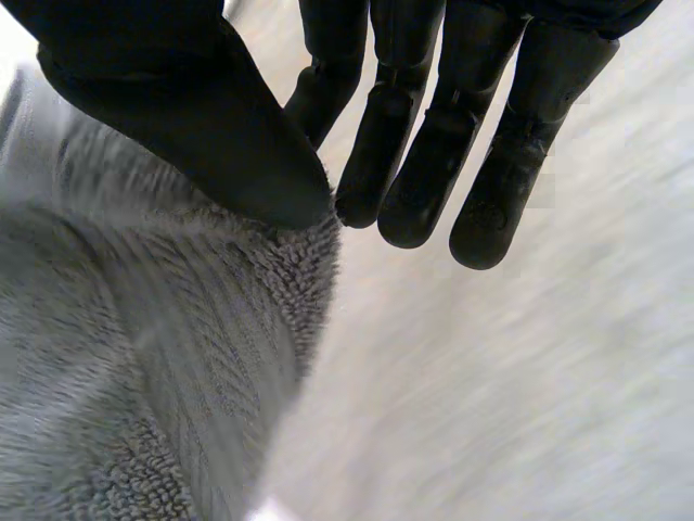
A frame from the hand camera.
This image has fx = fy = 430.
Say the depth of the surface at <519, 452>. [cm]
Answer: 45.4 cm
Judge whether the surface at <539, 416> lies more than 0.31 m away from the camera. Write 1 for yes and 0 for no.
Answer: 1
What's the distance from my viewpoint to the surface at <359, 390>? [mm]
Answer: 538 mm
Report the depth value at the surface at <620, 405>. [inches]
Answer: 16.9 in
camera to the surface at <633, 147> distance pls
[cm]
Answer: 48.1 cm
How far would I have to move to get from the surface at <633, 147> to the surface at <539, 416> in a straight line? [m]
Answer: 0.320 m
